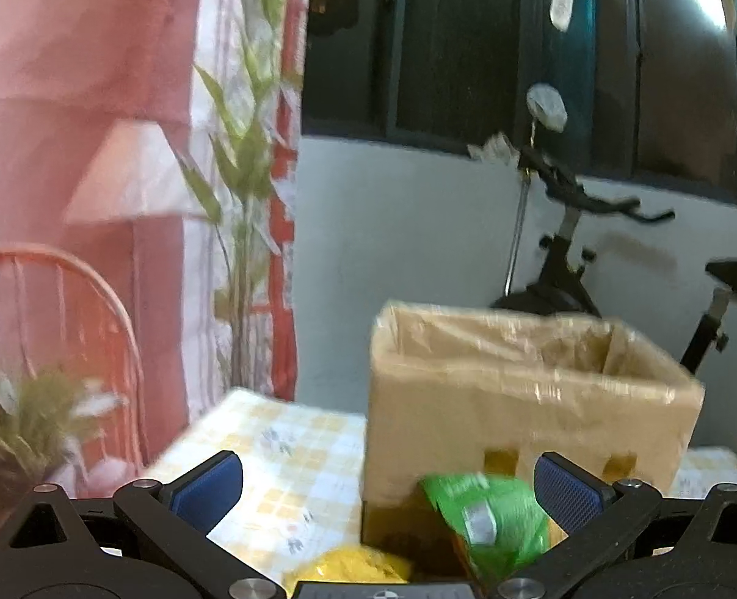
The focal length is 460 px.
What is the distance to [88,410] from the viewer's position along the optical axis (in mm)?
451

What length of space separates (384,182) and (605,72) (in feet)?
3.797

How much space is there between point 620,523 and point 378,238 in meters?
1.429

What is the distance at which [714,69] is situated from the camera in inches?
45.14

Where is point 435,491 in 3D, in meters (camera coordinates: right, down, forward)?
(0.051, 0.148, 0.327)

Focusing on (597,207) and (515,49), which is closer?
(597,207)

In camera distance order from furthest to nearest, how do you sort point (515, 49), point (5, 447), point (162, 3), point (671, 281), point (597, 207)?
1. point (515, 49)
2. point (671, 281)
3. point (597, 207)
4. point (162, 3)
5. point (5, 447)

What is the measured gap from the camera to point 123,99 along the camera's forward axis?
43.9 centimetres

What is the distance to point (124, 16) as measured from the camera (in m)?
0.400

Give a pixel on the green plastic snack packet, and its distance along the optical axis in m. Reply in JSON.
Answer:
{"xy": [486, 521], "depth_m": 0.254}

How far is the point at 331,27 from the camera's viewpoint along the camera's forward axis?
1.384m

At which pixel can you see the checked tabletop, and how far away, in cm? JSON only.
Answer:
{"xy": [281, 460], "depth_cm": 56.8}

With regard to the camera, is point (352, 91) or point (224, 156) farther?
point (352, 91)

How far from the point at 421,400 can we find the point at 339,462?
0.285m

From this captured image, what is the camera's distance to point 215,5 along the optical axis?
1.832 feet

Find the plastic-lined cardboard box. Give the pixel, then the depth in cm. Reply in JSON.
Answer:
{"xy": [526, 405], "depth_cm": 32.9}

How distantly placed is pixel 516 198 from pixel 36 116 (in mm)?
1790

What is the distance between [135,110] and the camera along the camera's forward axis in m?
0.465

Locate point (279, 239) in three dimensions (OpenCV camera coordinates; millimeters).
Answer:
(-182, -124, 919)

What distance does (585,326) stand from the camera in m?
0.508
